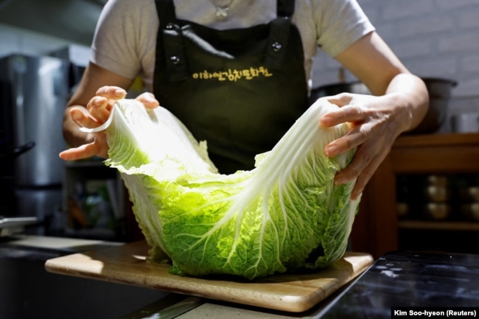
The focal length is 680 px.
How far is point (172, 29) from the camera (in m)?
1.083
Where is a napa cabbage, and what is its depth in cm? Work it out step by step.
Position in the image: (233, 202)
Opposite edges: (107, 163), (352, 222)
Apparent size = √((352 − 107)² + (222 − 163)²) = 252 px
True size ≈ 29.0 cm
Depth = focal length × true size / apparent size = 680 × 29.0 / 252 = 78.3 cm
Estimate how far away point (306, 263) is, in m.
0.825
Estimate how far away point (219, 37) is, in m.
1.089
